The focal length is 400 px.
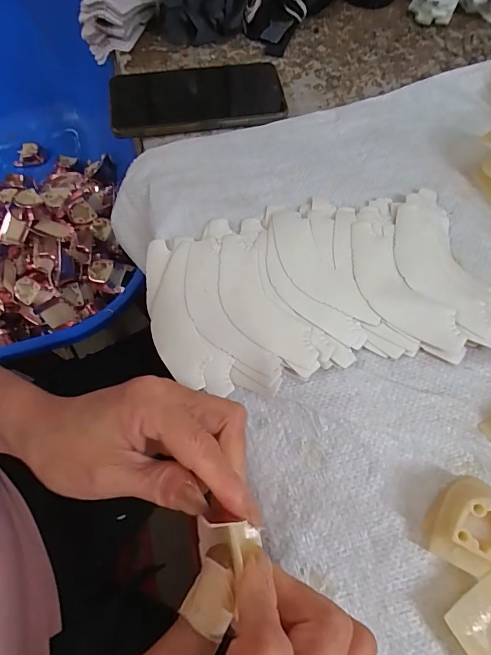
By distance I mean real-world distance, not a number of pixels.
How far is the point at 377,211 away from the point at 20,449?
29.4 cm

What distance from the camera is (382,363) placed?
0.916ft

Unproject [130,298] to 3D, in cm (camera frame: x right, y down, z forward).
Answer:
(-11.7, -3.1, 40.2)

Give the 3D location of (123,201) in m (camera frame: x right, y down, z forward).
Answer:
(-0.109, -0.114, 0.351)

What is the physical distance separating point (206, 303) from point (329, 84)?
278 mm

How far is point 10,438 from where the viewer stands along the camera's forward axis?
0.686 feet

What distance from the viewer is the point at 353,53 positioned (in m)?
0.414

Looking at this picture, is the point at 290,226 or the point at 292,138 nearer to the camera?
the point at 290,226

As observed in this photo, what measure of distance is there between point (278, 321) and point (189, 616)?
6.69 inches

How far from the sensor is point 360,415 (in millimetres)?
265

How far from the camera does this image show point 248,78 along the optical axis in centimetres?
38.8

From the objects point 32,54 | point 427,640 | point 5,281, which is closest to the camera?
point 427,640

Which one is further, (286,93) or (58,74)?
(58,74)

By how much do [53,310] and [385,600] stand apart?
42.6cm

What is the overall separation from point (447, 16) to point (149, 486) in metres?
0.544

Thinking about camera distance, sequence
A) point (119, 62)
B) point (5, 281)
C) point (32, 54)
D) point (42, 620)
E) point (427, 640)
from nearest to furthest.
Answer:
point (427, 640), point (42, 620), point (119, 62), point (5, 281), point (32, 54)

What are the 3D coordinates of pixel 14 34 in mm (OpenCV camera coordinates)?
(-368, -468, 614)

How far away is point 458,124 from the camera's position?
1.209 ft

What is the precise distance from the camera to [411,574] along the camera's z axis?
0.764 ft

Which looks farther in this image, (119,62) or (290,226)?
(119,62)

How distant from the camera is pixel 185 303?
0.290m

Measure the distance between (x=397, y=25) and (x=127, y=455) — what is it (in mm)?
520

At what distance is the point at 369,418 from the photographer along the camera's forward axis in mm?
265
